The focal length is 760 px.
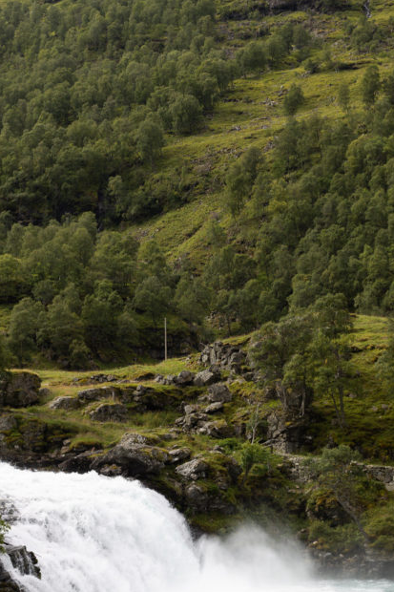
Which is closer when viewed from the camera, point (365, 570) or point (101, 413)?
point (365, 570)

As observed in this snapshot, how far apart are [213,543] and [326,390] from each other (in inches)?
785

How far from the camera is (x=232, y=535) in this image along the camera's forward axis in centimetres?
6742

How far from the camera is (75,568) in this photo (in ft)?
173

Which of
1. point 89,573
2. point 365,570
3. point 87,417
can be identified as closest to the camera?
point 89,573

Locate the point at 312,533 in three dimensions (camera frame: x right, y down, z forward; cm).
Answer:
(1036, 2134, 6797)

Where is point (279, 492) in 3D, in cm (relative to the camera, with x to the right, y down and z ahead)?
(789, 1872, 7213)

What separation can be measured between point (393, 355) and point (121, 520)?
32.3 meters

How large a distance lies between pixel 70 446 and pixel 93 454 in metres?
3.10

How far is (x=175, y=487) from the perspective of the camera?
67.1m

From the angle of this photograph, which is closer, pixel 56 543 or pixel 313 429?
pixel 56 543

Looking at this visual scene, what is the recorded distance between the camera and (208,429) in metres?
79.3

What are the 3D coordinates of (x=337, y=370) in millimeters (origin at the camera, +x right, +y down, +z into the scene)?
(14522, 7755, 79322)

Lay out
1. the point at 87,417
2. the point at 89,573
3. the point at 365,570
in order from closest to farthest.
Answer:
1. the point at 89,573
2. the point at 365,570
3. the point at 87,417

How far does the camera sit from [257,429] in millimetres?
79040

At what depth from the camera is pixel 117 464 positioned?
6698 cm

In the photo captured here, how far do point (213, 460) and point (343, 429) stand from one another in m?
15.4

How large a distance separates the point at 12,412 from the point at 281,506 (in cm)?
2758

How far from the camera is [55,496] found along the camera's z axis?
57855 mm

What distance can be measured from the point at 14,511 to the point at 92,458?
14778 millimetres

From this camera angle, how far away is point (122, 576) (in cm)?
5592

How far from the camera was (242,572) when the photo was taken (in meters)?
65.5

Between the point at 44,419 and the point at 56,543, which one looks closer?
the point at 56,543
